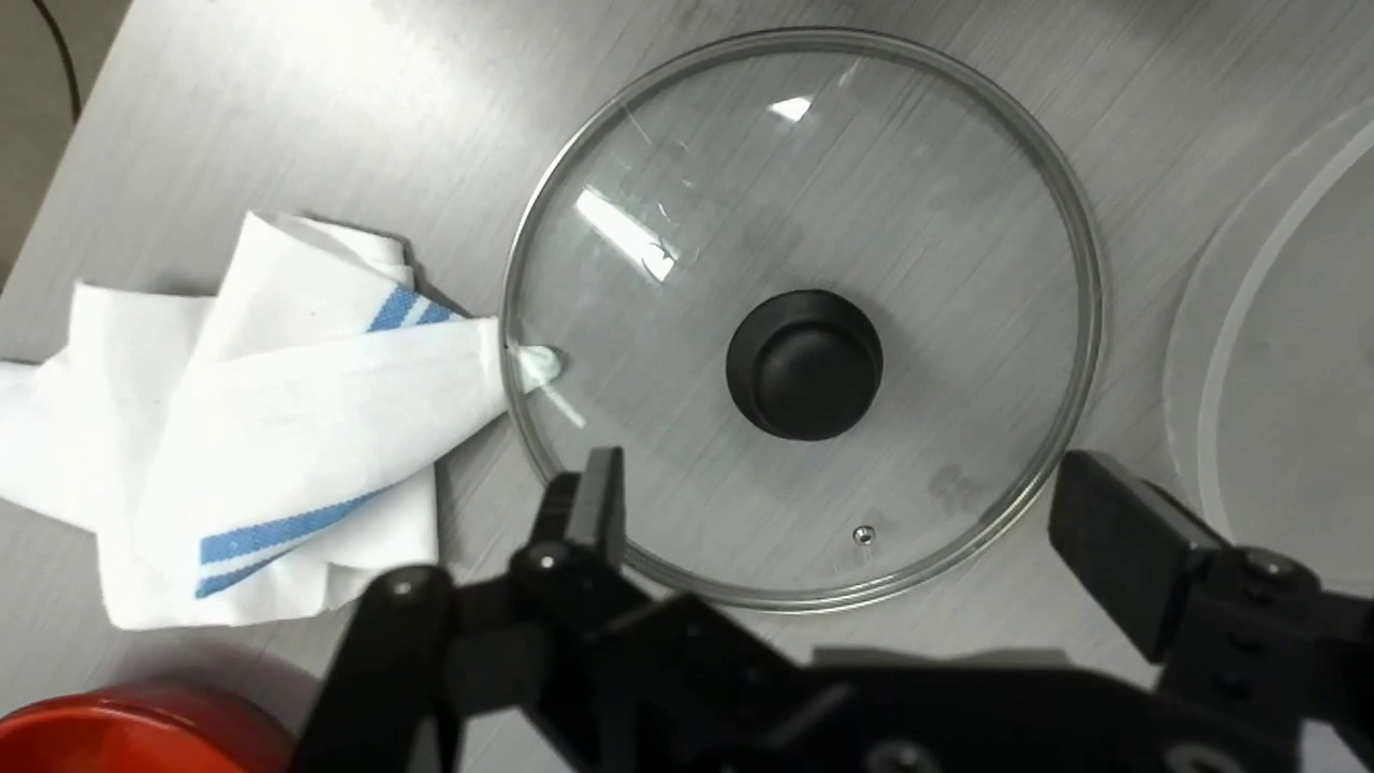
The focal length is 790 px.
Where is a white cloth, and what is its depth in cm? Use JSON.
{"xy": [236, 422], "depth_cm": 29.7}
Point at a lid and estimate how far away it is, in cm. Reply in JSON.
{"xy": [837, 382], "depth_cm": 27.8}
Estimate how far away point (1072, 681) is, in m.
0.10
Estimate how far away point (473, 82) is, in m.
0.31
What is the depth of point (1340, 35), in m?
0.29
